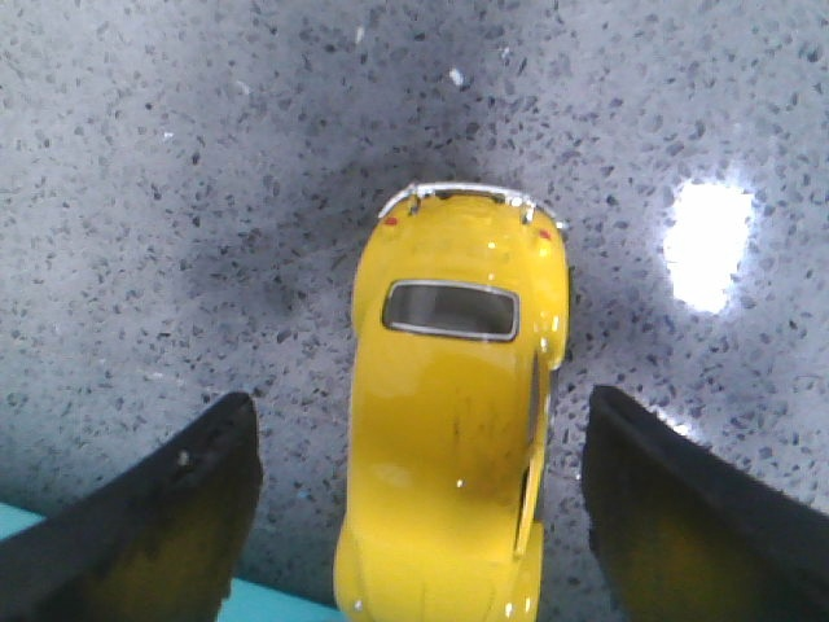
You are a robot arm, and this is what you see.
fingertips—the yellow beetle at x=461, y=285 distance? About 3.5 cm.
